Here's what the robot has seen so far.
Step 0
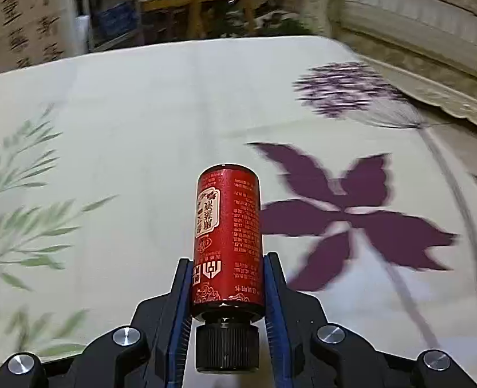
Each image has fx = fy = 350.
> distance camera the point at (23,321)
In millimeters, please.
144
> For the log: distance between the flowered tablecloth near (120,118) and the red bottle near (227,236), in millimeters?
195
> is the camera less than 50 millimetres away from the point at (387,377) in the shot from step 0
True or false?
false
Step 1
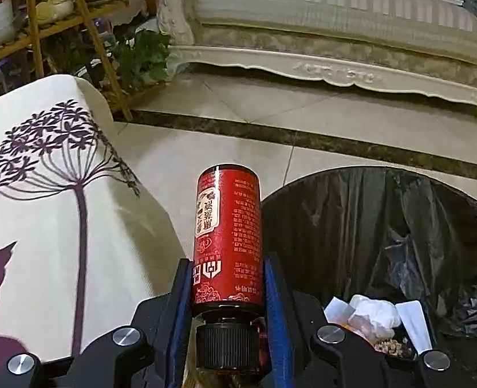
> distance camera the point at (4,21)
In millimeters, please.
839
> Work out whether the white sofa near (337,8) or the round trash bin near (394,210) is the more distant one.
white sofa
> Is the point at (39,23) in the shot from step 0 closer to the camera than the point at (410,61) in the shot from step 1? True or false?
true
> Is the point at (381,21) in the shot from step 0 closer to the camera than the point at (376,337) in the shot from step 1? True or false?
false
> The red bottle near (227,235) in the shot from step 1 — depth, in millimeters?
111
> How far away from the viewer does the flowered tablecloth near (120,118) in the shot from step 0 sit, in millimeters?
266
